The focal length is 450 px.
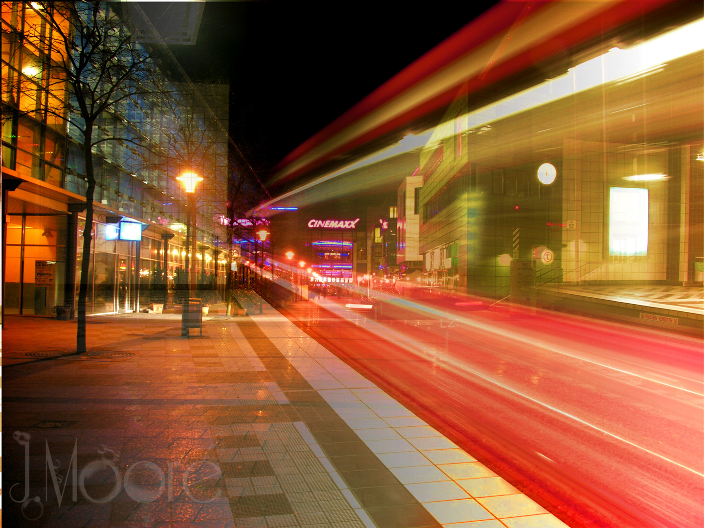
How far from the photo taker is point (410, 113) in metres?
26.5

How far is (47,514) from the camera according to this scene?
350 cm

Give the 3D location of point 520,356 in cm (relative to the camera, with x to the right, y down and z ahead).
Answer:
(441, 242, 1181)

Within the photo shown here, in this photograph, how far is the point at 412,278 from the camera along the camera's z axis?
53.0 meters

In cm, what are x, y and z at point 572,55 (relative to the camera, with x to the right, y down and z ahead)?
(1200, -1136, 2461)

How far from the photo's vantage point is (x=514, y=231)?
33.8 metres

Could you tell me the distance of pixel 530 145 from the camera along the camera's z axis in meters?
32.8

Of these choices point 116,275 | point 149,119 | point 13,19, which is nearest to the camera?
point 13,19

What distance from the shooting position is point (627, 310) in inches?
593

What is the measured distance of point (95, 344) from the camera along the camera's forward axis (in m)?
11.9

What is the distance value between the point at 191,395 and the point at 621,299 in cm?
1518

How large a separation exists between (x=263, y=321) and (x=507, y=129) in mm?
23822

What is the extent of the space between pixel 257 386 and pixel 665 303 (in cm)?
1294

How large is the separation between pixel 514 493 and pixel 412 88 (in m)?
12.4

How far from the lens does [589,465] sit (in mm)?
4871

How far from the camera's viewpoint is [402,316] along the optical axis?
81.1ft

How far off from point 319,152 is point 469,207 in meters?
13.6

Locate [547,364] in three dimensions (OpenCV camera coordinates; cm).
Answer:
(462, 239, 1067)

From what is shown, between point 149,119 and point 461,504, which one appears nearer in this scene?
point 461,504

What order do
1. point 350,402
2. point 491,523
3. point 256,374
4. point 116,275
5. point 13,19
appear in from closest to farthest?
point 491,523 → point 350,402 → point 256,374 → point 13,19 → point 116,275

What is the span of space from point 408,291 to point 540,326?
687 inches

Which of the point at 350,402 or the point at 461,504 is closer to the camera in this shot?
the point at 461,504
